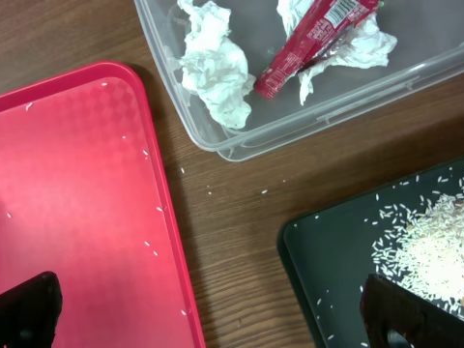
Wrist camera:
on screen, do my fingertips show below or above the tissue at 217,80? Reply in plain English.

In the 2D image, the fingertips are below the tissue at 217,80.

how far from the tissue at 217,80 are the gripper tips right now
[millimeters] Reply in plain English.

The gap from the gripper tips to the tissue at 217,80 is around 233 mm.

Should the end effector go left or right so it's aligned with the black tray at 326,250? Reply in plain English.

Relative to the end effector, the black tray at 326,250 falls on the right.

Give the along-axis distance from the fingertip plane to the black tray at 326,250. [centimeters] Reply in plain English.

The approach-axis offset between the TCP and the black tray at 326,250 is 18.2 cm.

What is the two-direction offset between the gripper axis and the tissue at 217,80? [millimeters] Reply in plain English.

In the gripper frame, pointing the fingers straight at the tissue at 217,80 calls for a shift of 4 mm to the right and 28 mm up.

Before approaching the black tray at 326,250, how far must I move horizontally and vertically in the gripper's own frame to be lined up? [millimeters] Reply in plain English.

The sideways and vertical offset from the gripper's axis to the black tray at 326,250 is 115 mm to the right and 130 mm down.

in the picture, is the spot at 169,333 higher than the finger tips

No.

